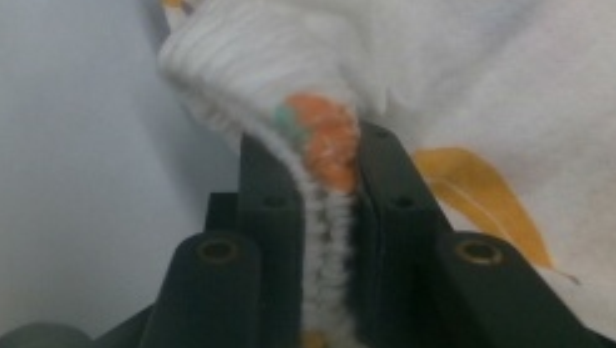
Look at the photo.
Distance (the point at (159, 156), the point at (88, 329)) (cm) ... 3.8
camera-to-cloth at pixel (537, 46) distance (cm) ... 11.0
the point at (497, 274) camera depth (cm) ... 6.7
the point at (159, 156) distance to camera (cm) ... 11.8
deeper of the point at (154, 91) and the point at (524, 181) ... point at (154, 91)
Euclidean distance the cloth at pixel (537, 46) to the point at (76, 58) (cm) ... 10.0
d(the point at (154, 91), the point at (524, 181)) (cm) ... 8.0
